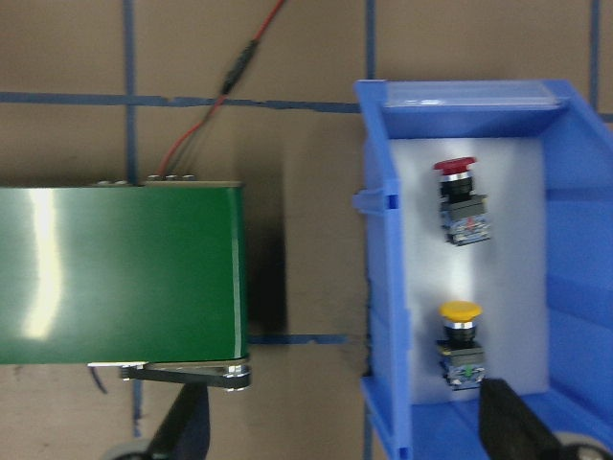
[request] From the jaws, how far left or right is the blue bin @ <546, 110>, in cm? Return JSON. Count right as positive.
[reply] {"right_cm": 20.3}
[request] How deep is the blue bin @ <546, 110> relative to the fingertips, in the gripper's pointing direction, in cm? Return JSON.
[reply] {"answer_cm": 26.1}
